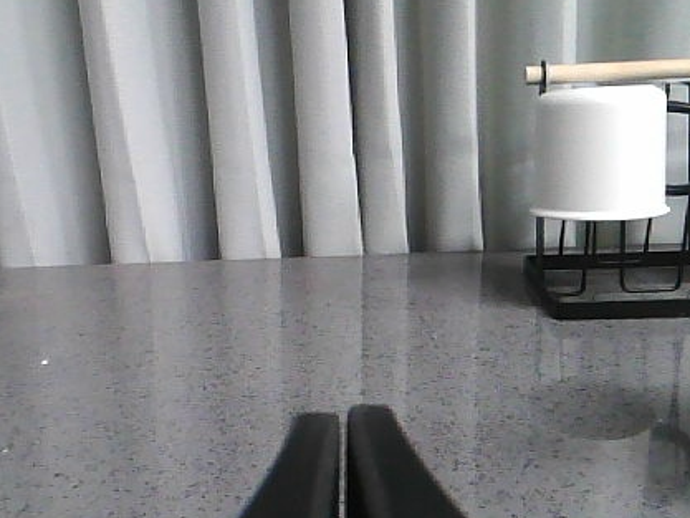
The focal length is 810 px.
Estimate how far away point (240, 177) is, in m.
0.777
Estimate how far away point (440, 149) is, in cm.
79.6
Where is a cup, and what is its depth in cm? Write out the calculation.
Location: (598, 134)
Opposite edges: (626, 85), (626, 219)
Apparent size = 219 - 85 = 134 px
Actual size: about 8.9 cm
Distance from the camera = focal length * actual size / apparent size = 810 * 8.9 / 134 = 53.8 cm
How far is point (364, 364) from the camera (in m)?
0.527
